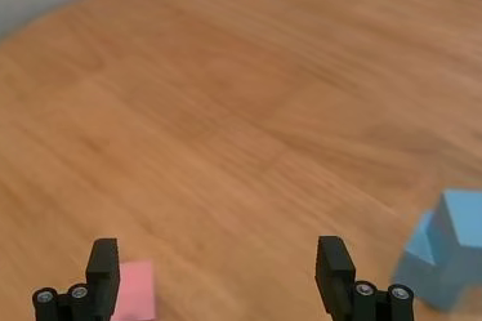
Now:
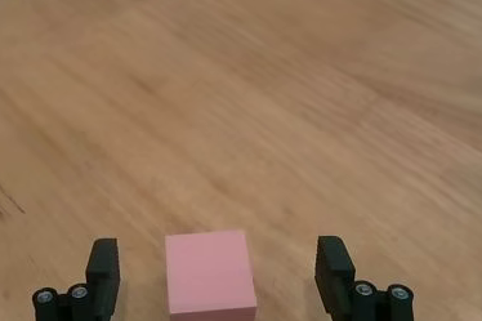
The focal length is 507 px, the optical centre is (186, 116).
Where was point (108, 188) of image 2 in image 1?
[57, 232]
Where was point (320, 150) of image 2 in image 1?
[232, 195]
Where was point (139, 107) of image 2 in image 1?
[87, 164]
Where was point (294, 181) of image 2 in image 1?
[208, 221]
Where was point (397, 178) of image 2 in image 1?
[293, 216]
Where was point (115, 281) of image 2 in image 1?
on the gripper
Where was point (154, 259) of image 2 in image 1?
hidden
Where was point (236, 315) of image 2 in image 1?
out of view
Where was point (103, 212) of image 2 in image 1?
[51, 252]
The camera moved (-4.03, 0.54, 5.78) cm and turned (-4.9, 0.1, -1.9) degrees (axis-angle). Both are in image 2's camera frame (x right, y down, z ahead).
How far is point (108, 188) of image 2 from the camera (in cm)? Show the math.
In image 1: (57, 232)
Lens distortion: small
With the camera's turn undone = (57, 232) rotated by (4.9, -0.1, 1.9) degrees = (55, 183)
Disparity in x = 55 - 108 = -53 px
Pixels from centre = 55 - 186 = -131 px
Depth = (focal length · move right - pixels from centre · move ahead) / disparity = (507 · (-4.03) - (-131) · 5.78) / (-53) = (-2043.21 - (-757.18)) / (-53) = -1286.03 / (-53) = 24.3 cm
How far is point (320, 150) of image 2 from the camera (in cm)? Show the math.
In image 1: (232, 195)
Lens distortion: small
With the camera's turn undone = (232, 195) rotated by (4.9, -0.1, 1.9) degrees = (229, 153)
Disparity in x = 229 - 320 = -91 px
Pixels from centre = 229 - 186 = 43 px
Depth = (focal length · move right - pixels from centre · move ahead) / disparity = (507 · (-4.03) - 43 · 5.78) / (-91) = (-2043.21 - 248.54) / (-91) = -2291.75 / (-91) = 25.2 cm
